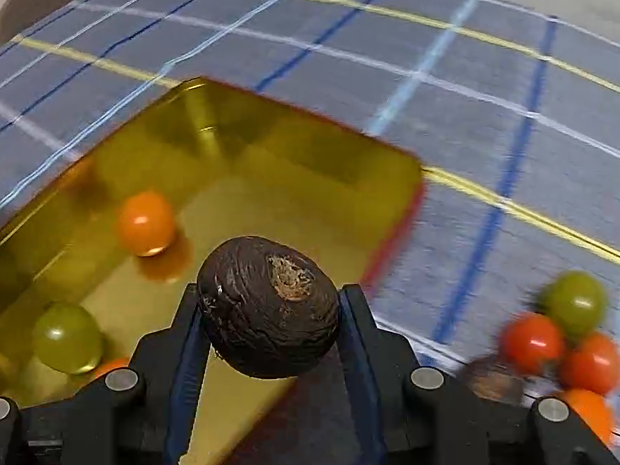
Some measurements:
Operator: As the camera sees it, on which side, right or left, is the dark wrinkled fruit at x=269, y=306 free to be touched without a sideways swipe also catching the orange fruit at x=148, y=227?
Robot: right
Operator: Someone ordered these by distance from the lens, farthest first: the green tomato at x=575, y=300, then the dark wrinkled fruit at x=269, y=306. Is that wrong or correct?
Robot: correct
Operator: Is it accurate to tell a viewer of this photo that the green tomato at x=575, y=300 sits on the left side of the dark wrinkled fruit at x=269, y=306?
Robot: no
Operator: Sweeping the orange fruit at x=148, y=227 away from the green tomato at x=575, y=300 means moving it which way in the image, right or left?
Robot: left
